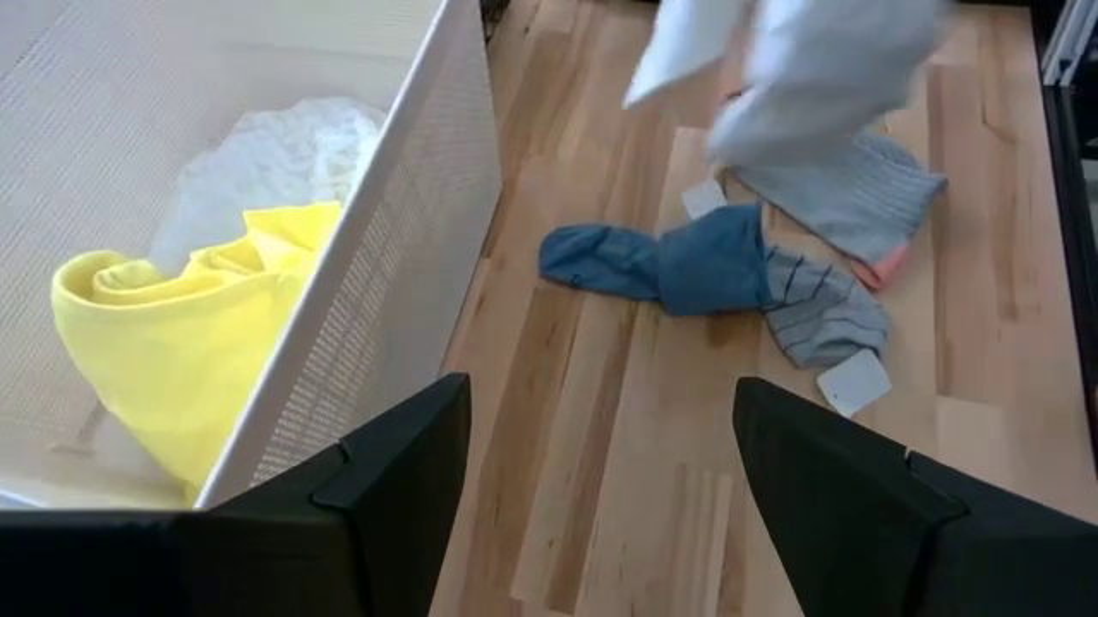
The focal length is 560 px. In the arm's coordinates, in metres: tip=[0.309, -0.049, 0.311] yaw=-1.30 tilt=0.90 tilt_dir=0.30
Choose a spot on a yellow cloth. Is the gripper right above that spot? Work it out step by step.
Yellow cloth: pixel (168, 340)
Spot straight below the gripper: (588, 579)
Error right in the image ≈ -0.222 m
Error up in the image ≈ 0.099 m
Image right, in the arm's axes = (cos(yaw), sin(yaw)) = (cos(-1.30), sin(-1.30)) = (0.267, -0.964)
Image up, in the arm's axes = (-sin(yaw), cos(yaw)) = (0.964, 0.267)
Move = error right * image right + error up * image up = -0.222 * (0.267, -0.964) + 0.099 * (0.964, 0.267) = (0.036, 0.240) m
Goal = tip + move = (0.309, -0.049) + (0.036, 0.240) = (0.345, 0.191) m
Distance to move = sqrt(0.036^2 + 0.240^2) = 0.243 m
Lined up (within 0.02 m)? 0.243 >= 0.02, so no
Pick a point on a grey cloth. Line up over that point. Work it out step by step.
Grey cloth: pixel (826, 316)
Spot straight below the gripper: (588, 579)
Error right in the image ≈ 0.181 m
Error up in the image ≈ 0.172 m
Image right, in the arm's axes = (cos(yaw), sin(yaw)) = (cos(-1.30), sin(-1.30)) = (0.267, -0.964)
Image up, in the arm's axes = (-sin(yaw), cos(yaw)) = (0.964, 0.267)
Move = error right * image right + error up * image up = 0.181 * (0.267, -0.964) + 0.172 * (0.964, 0.267) = (0.214, -0.129) m
Goal = tip + move = (0.309, -0.049) + (0.214, -0.129) = (0.523, -0.178) m
Distance to move = sqrt(0.214^2 + (-0.129)^2) = 0.250 m
Already lined up (within 0.02 m)? 0.250 >= 0.02, so no
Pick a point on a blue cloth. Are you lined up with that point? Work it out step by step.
Blue cloth: pixel (695, 268)
Spot straight below the gripper: (588, 579)
Error right in the image ≈ 0.087 m
Error up in the image ≈ 0.209 m
Image right, in the arm's axes = (cos(yaw), sin(yaw)) = (cos(-1.30), sin(-1.30)) = (0.267, -0.964)
Image up, in the arm's axes = (-sin(yaw), cos(yaw)) = (0.964, 0.267)
Move = error right * image right + error up * image up = 0.087 * (0.267, -0.964) + 0.209 * (0.964, 0.267) = (0.225, -0.028) m
Goal = tip + move = (0.309, -0.049) + (0.225, -0.028) = (0.534, -0.077) m
Distance to move = sqrt(0.225^2 + (-0.028)^2) = 0.227 m
Lined up (within 0.02 m)? 0.227 >= 0.02, so no
